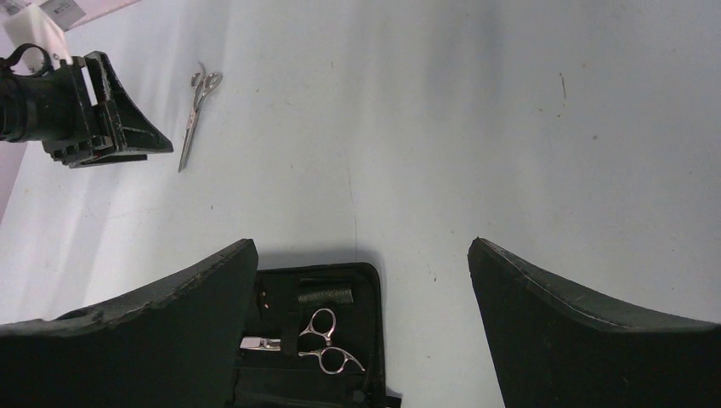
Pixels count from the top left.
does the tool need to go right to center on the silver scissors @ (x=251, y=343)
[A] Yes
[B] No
[B] No
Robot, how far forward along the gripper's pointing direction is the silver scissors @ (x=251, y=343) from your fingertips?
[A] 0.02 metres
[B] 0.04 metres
[B] 0.04 metres
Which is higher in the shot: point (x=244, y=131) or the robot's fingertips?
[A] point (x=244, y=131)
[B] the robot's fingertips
[A] point (x=244, y=131)
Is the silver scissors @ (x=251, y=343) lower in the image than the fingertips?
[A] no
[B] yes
[B] yes
